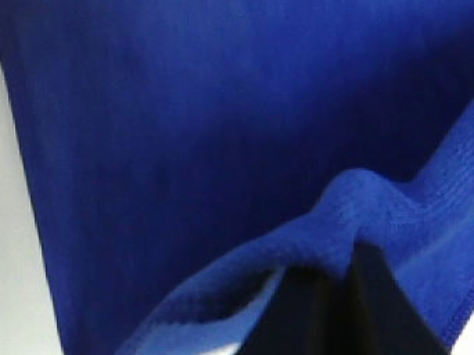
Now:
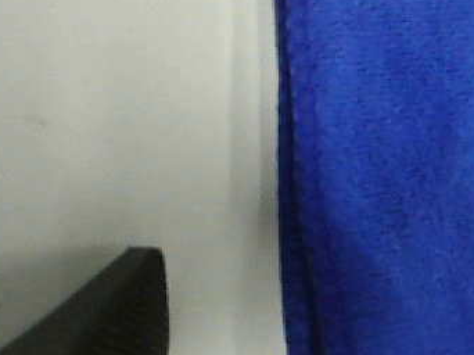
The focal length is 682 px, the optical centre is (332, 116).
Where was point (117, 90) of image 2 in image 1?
out of view
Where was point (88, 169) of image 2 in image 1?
out of view
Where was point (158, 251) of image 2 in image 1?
on the gripper
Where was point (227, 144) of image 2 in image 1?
out of view
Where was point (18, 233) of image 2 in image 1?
out of view
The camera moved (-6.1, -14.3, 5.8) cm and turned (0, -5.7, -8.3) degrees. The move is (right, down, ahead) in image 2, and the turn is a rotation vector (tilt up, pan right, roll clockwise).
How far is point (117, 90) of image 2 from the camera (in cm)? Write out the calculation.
Match in image 1: out of view, so can't triangulate
Depth ≈ 12.2 cm
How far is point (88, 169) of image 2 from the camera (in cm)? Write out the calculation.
Match in image 1: out of view, so can't triangulate
Depth ≈ 12.1 cm
